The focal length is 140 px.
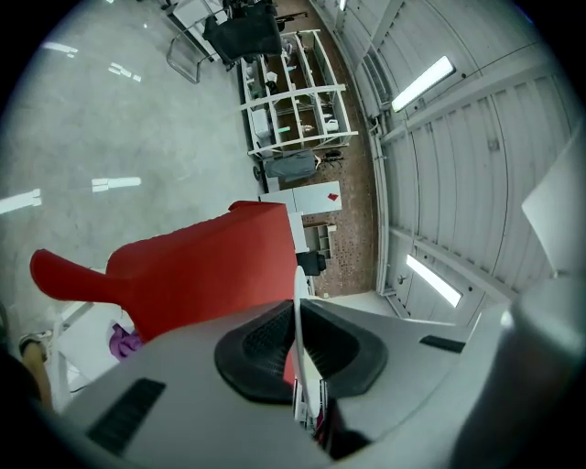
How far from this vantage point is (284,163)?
1.945m

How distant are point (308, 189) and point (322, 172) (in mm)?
616

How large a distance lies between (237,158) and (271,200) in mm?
783

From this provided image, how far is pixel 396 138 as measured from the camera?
5.188ft

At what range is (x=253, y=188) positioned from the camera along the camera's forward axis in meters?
1.900

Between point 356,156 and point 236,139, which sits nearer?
point 236,139

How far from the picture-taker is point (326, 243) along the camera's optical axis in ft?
8.776

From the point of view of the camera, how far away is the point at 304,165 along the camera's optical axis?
1942 millimetres

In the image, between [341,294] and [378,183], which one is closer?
[378,183]

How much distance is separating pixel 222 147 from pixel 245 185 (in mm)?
559

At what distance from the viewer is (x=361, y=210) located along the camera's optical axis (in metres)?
2.449

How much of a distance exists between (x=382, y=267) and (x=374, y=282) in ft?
2.036

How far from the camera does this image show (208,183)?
100.0cm

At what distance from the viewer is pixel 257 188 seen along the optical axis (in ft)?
6.754

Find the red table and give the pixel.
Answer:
[201,267]

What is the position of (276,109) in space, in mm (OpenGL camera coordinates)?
(-213, 2148, -1903)

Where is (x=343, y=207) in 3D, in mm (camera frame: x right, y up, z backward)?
(1019, 494, -2463)

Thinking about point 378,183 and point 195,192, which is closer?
point 195,192
